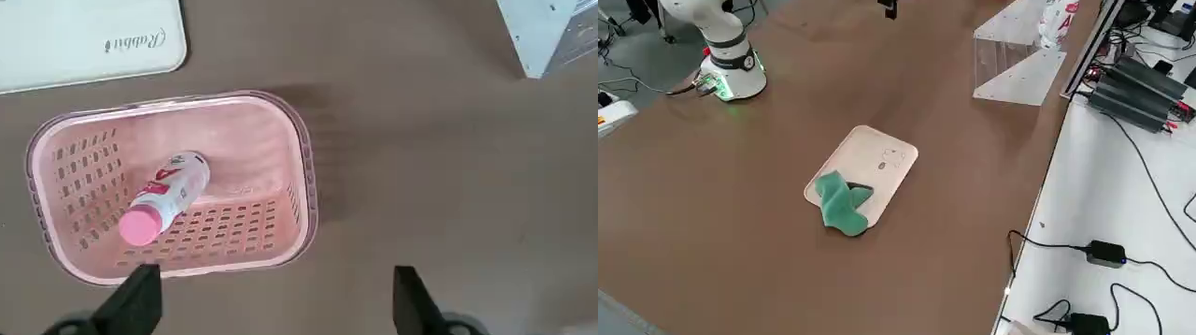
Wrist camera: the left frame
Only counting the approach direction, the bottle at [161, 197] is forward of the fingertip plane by 26.4 cm.
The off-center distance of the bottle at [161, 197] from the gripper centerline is 14.6 cm left.
